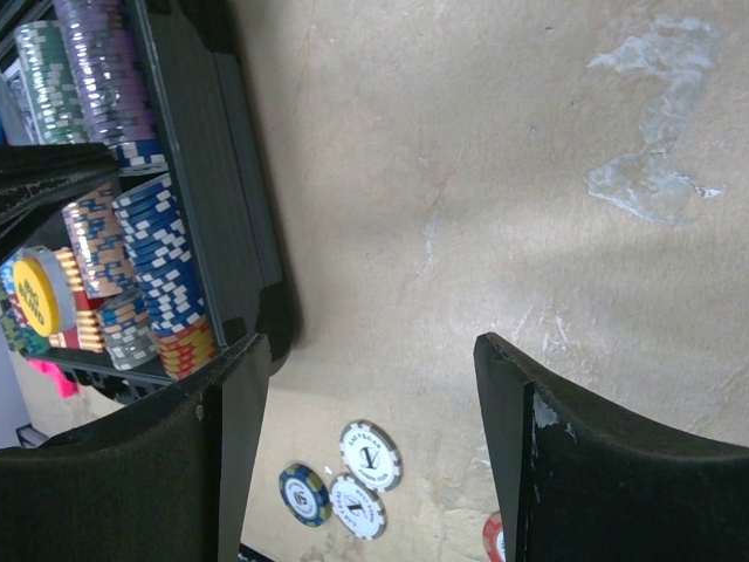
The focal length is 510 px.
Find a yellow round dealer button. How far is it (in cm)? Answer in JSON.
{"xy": [34, 292], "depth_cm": 30.5}
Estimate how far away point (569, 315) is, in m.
0.185
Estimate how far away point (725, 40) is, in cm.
13.7
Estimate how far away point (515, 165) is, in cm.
18.3
